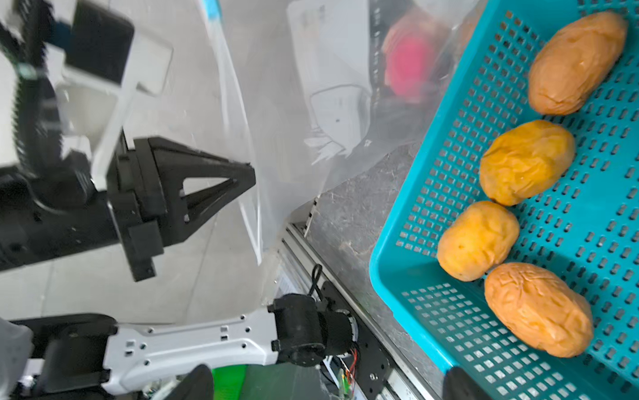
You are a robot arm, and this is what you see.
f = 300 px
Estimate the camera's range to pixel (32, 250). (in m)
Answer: Depth: 0.190 m.
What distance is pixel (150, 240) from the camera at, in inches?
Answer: It's roughly 8.1 in from the lens.
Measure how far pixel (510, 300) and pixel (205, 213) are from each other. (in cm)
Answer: I'd say 27.6 cm.
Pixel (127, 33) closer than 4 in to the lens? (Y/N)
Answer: N
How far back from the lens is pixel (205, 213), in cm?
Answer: 24.5 cm, roughly.
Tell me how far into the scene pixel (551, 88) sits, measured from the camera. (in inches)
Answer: 11.0 in or so.
